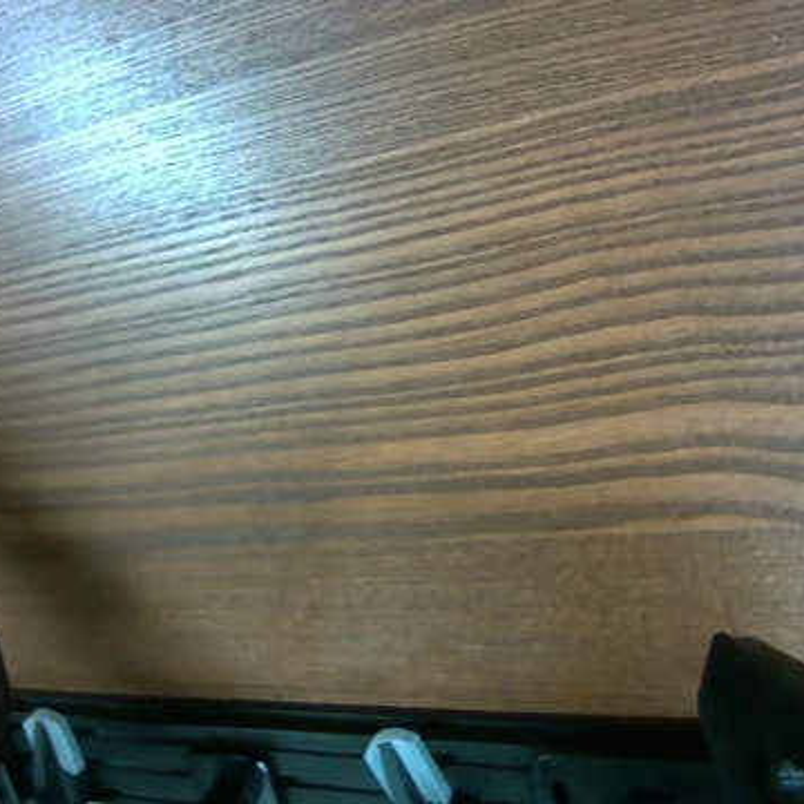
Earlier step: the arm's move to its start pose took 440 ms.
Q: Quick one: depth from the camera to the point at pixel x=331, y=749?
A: The depth is 32.7 cm.
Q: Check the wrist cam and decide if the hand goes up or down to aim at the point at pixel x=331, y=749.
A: Head down to aim at the point at pixel x=331, y=749.
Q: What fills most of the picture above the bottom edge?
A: It is a brown surface with a striped wood grain.
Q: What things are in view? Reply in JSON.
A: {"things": ["wood-grain surface", "black ridged part with pale pieces along the bottom edge", "dark object in the bottom right corner"]}
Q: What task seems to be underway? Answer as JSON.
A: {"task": "unclear", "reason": "no object is plainly being handled"}
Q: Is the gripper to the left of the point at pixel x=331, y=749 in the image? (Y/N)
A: N
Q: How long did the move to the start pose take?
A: 440 ms
